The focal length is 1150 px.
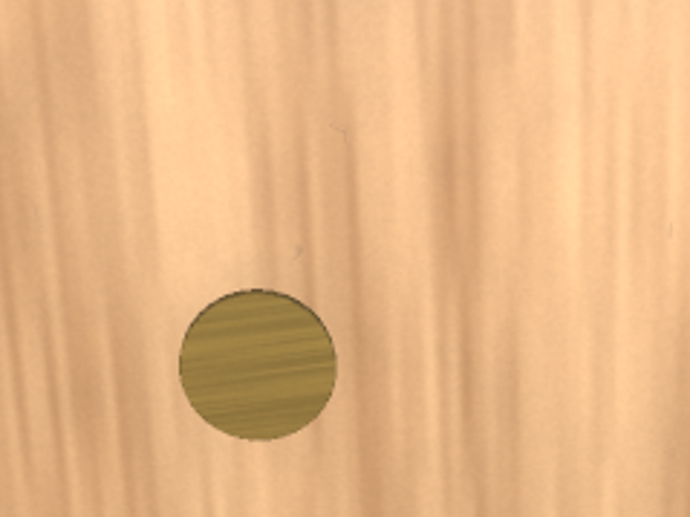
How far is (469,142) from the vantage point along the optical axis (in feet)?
0.494

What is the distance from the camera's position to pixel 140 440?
0.529 feet

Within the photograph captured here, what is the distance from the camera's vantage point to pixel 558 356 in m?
0.160

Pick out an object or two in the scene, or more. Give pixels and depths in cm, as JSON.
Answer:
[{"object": "coin", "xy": [258, 365], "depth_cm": 15.6}]

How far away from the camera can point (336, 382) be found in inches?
6.29

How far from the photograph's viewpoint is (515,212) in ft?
0.504

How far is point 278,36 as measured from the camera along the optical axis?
0.145 m
